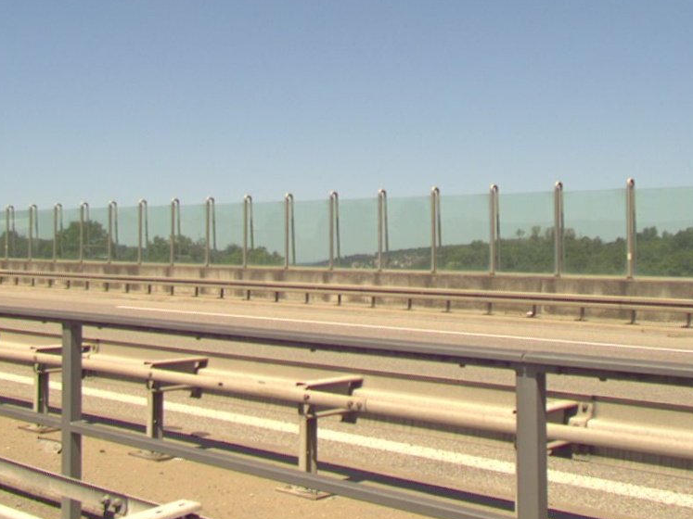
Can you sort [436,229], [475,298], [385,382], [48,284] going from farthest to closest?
[48,284]
[436,229]
[475,298]
[385,382]

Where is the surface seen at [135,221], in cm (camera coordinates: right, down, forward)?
(-844, -150, 3653)

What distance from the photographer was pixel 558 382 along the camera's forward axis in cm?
1176

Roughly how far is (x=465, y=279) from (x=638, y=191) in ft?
18.0

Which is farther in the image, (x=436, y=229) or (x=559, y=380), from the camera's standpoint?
(x=436, y=229)

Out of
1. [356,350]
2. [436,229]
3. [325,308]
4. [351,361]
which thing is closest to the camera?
[351,361]

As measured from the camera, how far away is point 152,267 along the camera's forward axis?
36024mm

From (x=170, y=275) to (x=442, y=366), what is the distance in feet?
75.7

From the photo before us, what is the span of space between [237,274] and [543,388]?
22.7 m

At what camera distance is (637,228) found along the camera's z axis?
2379 centimetres

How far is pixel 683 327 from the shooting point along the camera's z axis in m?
22.7

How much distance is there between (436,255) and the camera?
2753cm

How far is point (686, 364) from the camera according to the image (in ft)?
47.7

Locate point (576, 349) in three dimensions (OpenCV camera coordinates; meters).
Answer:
(4.13, 1.56, 16.95)

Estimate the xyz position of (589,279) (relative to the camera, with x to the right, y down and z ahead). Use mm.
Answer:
(6324, 505, 24602)

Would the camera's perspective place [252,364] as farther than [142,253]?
No

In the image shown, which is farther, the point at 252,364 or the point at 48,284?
the point at 48,284

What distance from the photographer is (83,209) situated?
39.0 m

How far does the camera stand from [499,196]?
86.4 feet

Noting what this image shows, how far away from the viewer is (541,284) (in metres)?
25.3

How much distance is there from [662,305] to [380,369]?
11681 millimetres

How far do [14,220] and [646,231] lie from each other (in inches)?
1178

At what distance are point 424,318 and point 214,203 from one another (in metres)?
11.5
